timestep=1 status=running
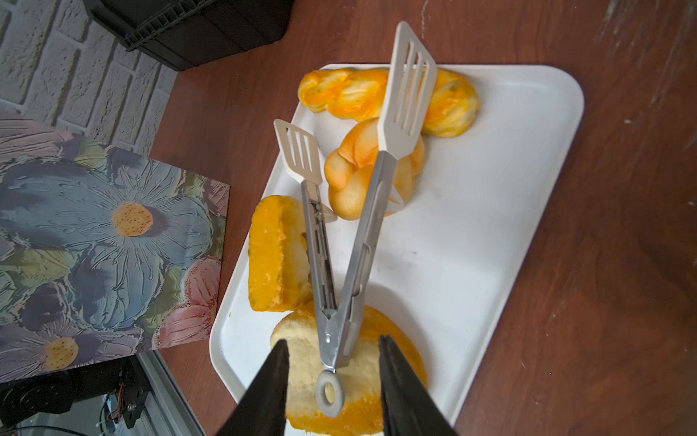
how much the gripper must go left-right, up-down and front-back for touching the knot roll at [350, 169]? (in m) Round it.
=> 0.01 m to the right, 0.02 m up, 0.15 m forward
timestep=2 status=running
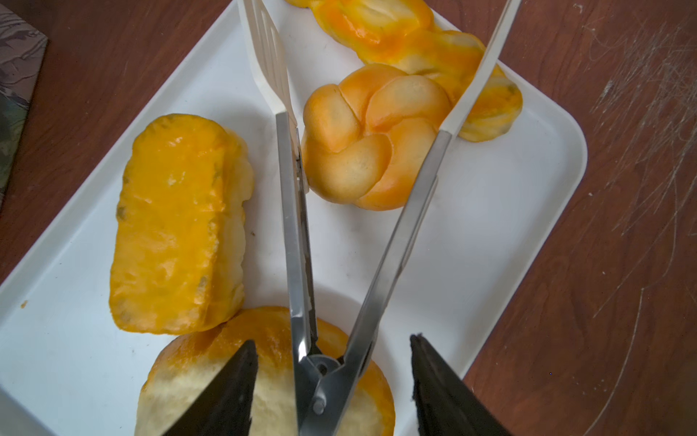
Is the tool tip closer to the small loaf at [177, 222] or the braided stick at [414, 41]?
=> the small loaf
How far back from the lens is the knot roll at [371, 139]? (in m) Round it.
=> about 0.14 m
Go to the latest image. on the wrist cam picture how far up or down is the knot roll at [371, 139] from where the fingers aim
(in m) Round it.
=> 0.06 m up
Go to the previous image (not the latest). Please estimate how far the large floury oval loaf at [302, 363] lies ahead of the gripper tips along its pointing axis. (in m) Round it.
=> about 0.05 m
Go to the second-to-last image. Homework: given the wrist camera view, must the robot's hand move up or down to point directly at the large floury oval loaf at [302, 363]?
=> down
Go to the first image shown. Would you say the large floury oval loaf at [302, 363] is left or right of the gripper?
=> left
